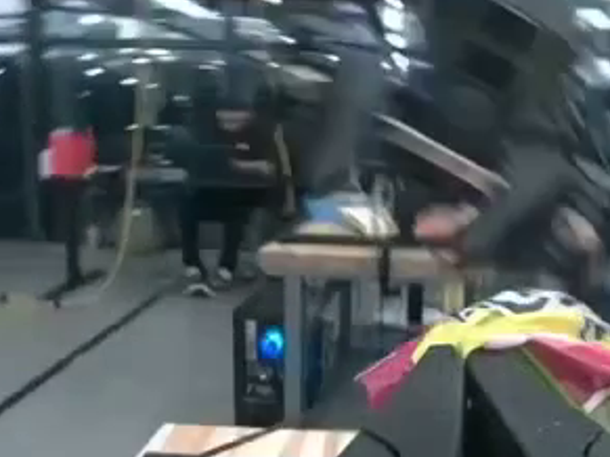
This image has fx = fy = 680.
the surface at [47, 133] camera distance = 483.7 centimeters
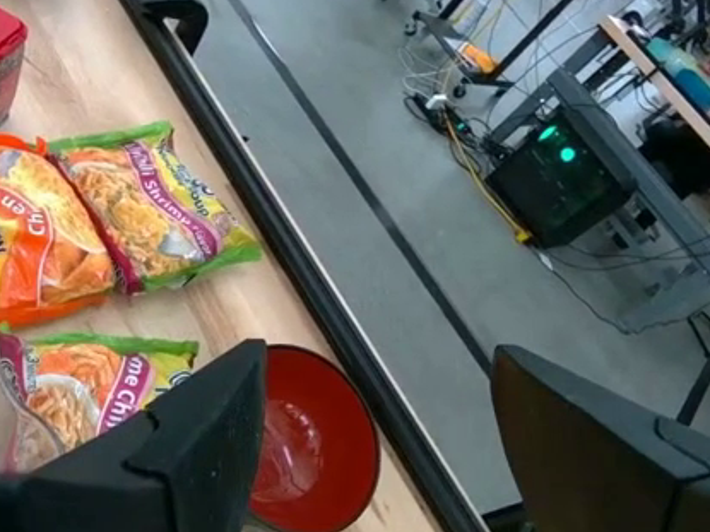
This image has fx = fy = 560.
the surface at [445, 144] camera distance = 291.6 centimeters
